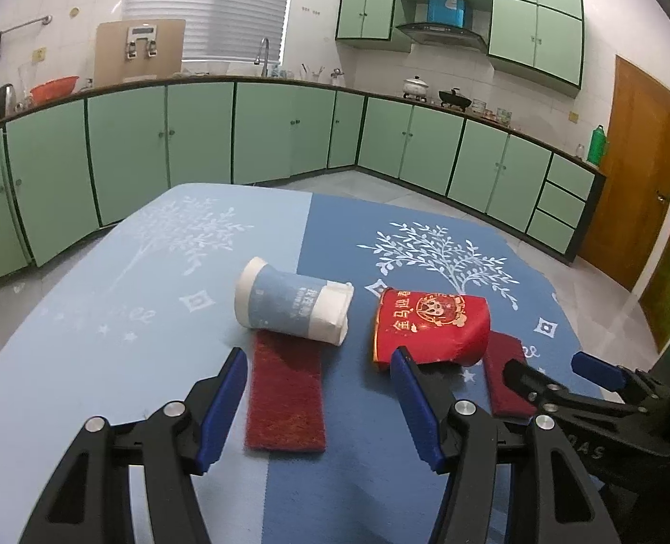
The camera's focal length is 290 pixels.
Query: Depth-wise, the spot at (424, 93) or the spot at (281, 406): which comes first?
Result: The spot at (281, 406)
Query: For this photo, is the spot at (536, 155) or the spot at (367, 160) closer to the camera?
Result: The spot at (536, 155)
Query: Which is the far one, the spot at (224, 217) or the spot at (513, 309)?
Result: The spot at (224, 217)
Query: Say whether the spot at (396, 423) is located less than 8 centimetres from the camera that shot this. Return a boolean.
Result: False
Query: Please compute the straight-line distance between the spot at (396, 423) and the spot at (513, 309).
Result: 20.4 centimetres
